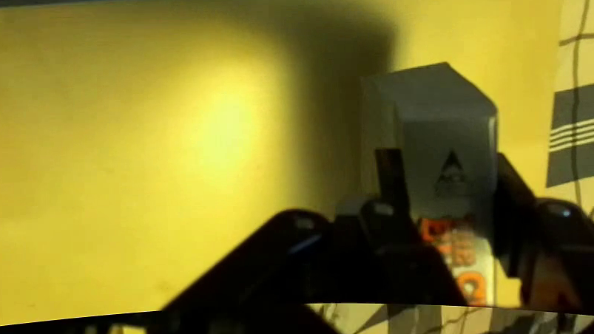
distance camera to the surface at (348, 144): 27.9 cm
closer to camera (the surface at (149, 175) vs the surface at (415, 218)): The surface at (415, 218)
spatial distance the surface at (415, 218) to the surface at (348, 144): 12.9 cm
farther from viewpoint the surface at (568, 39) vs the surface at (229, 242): The surface at (568, 39)
